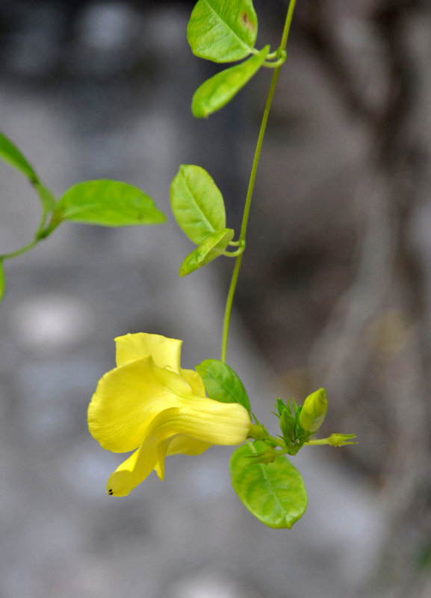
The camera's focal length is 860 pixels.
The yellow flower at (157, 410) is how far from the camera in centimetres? 28.0cm.
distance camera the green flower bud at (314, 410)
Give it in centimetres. About 28.0cm from the camera.
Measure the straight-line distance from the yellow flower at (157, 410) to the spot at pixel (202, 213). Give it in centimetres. That's roughly 7.6cm.
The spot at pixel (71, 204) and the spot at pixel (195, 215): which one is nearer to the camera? The spot at pixel (71, 204) is closest.
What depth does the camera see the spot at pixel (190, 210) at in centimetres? Its depth is about 31.3cm.
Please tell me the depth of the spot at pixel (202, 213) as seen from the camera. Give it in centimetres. I'd estimate 31.1cm.
